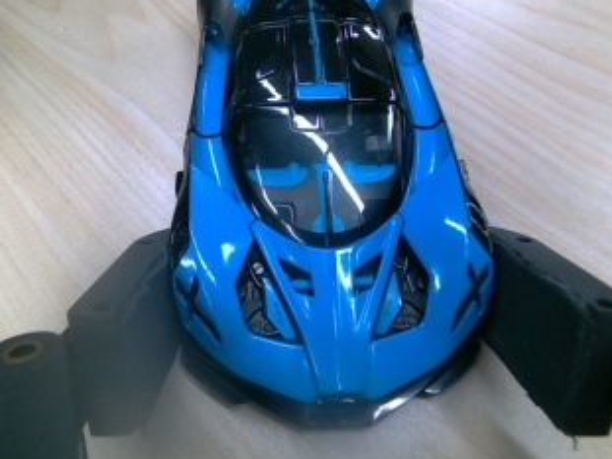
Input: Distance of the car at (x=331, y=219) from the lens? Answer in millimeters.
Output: 75 mm
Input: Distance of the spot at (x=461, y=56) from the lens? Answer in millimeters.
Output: 154 mm
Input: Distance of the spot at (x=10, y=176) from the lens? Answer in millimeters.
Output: 124 mm
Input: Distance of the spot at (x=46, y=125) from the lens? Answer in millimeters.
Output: 135 mm
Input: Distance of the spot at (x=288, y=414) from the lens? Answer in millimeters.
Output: 74 mm
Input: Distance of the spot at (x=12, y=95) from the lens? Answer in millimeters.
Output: 142 mm
